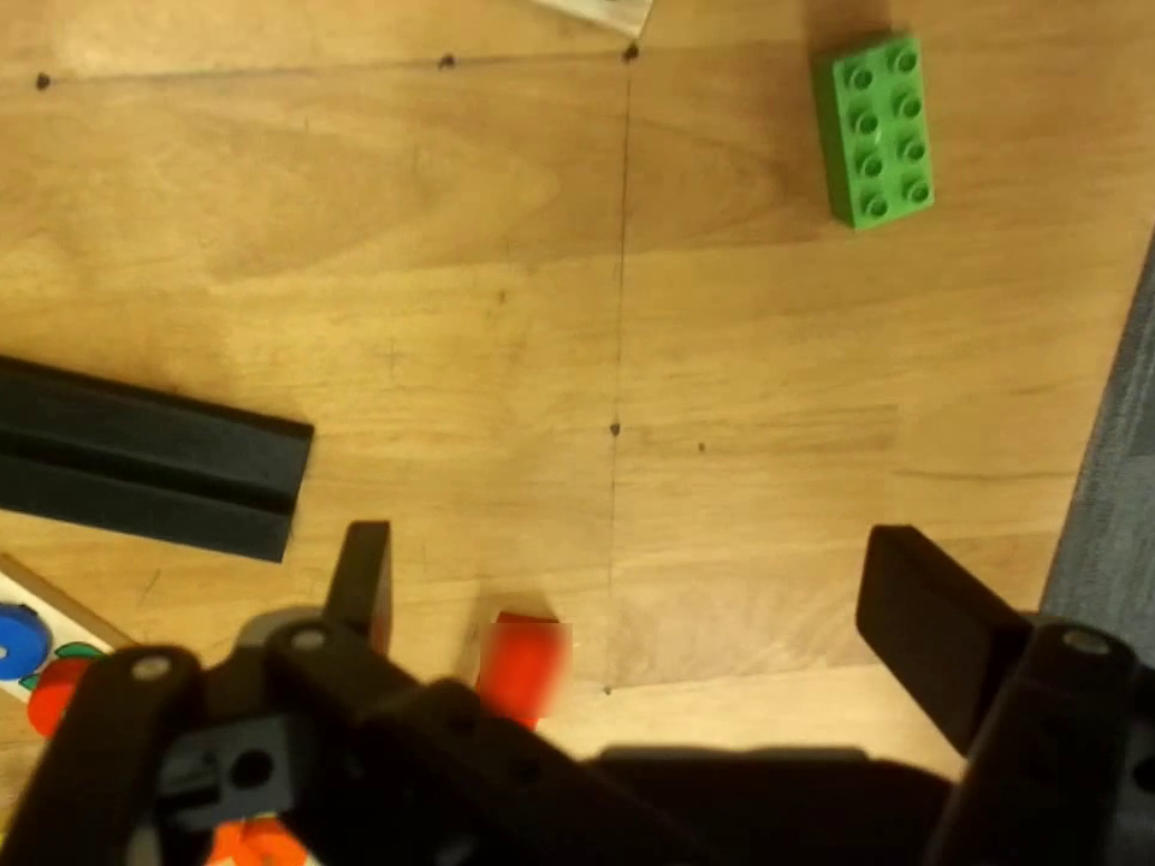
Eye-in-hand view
Estimate the distance from the camera to the pale wooden board seen at (9, 585). Report lengths in centimetres.
Answer:
39 cm.
What size is the green block seen at (870, 92) along its longest edge, in centimetres?
Answer:
6 cm.
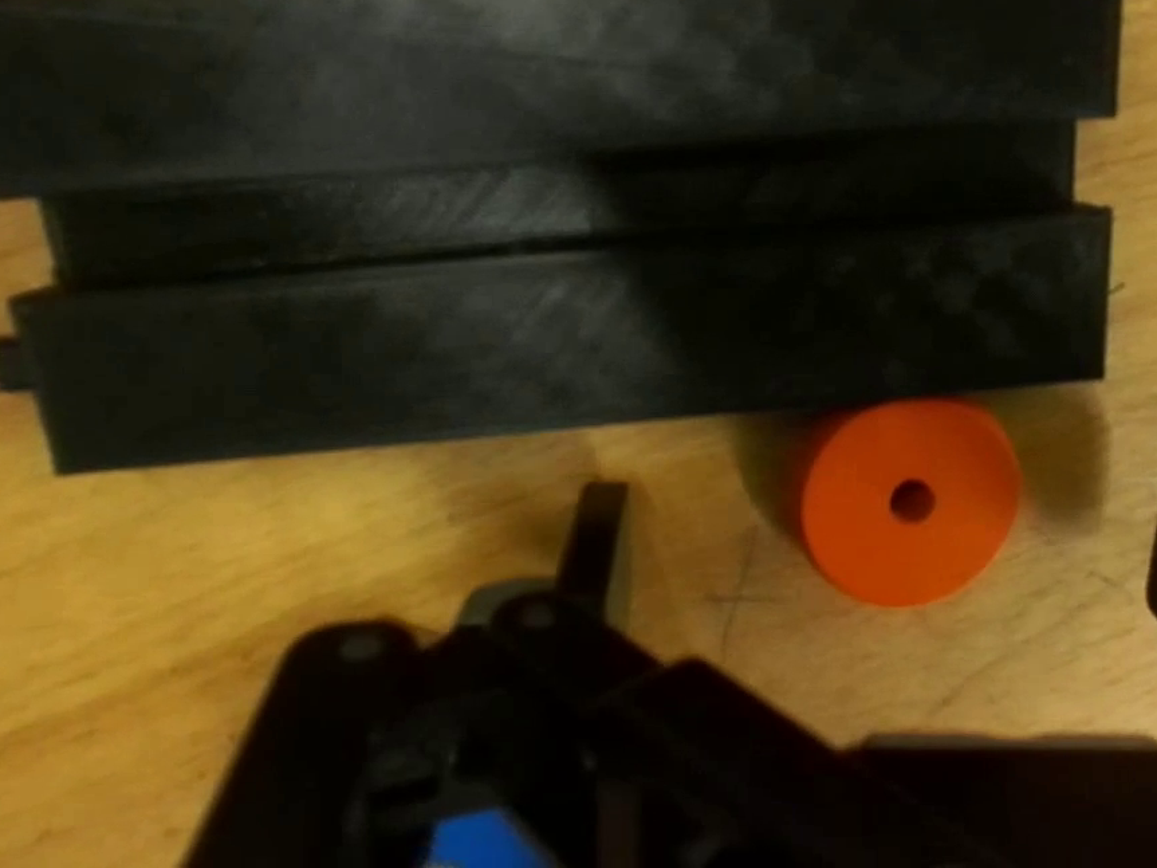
Estimate the distance from the camera to the black grooved block seen at (644, 329). Report lengths in centimetres.
Answer:
14 cm.
What size is the black grooved block seen at (644, 329) along its longest edge, in centimetres?
Answer:
15 cm.
